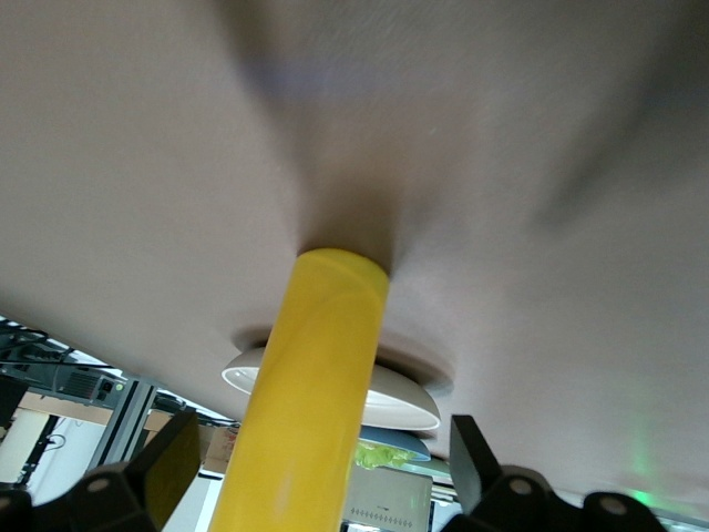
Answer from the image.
depth from camera for the surface at [306, 303]
Give it in cm. Answer in a sentence.
=> In camera coordinates, the surface at [306, 303] has a depth of 17.8 centimeters.
I'd like the distance from the camera to the bottle at pixel [309, 398]. Give it in cm. Answer in a sentence.
=> The depth of the bottle at pixel [309, 398] is 15.9 centimeters.
farther from camera: the surface at [680, 293] than the surface at [627, 413]?
=> no
Looking at this photo, is the surface at [188, 93] or the surface at [287, 45] farther from where the picture was taken? Answer in a sentence.
=> Of the surface at [188, 93] and the surface at [287, 45], the one with the larger depth is the surface at [188, 93].
closest to cam between the surface at [296, 474] and the surface at [419, 494]? Answer in a sentence.
=> The nearer to the camera, of the surface at [296, 474] and the surface at [419, 494], is the surface at [296, 474].
